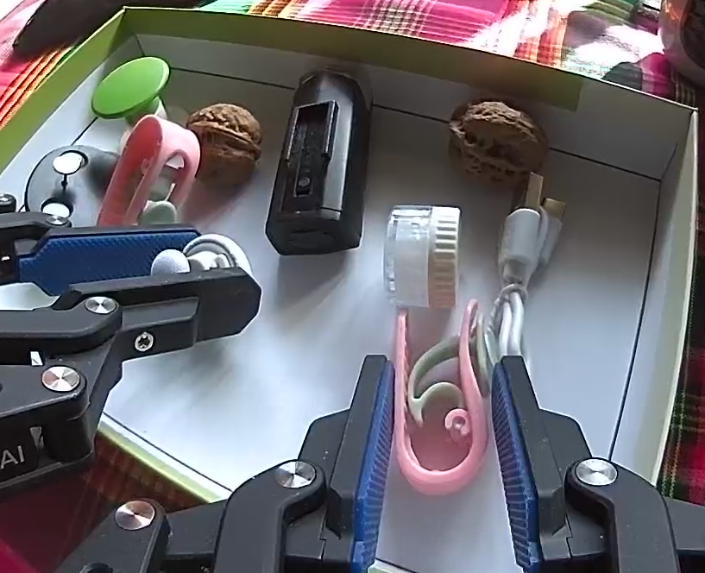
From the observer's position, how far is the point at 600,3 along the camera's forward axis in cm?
22.0

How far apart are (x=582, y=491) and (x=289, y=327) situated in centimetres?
10.0

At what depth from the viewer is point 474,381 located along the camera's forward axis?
12.4cm

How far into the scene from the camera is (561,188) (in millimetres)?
163

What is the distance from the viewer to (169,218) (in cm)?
16.7

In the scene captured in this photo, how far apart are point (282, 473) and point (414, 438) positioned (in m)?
0.050

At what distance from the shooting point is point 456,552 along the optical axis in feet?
0.385

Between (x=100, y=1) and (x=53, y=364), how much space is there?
286 millimetres

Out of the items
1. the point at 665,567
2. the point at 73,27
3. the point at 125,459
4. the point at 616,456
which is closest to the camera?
the point at 665,567

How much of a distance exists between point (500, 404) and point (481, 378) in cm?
2.2

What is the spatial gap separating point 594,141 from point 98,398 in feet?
0.525

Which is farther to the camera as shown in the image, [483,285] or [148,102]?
[148,102]

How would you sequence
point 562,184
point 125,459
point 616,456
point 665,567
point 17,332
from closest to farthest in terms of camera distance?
point 665,567, point 17,332, point 616,456, point 125,459, point 562,184

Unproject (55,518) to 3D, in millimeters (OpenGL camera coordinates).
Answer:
(-95, -73, -136)

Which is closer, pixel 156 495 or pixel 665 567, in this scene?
pixel 665 567

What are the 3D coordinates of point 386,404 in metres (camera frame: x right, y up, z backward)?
(0.006, -0.024, -0.107)

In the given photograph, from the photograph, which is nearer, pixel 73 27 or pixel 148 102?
pixel 148 102

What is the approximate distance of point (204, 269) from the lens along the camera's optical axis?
5.55 inches

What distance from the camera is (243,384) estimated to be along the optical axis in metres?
0.149

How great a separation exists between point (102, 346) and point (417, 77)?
5.25 inches

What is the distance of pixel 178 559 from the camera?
0.070 metres

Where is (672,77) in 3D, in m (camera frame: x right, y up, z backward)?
(0.136, 0.089, -0.185)

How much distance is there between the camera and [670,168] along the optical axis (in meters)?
0.148
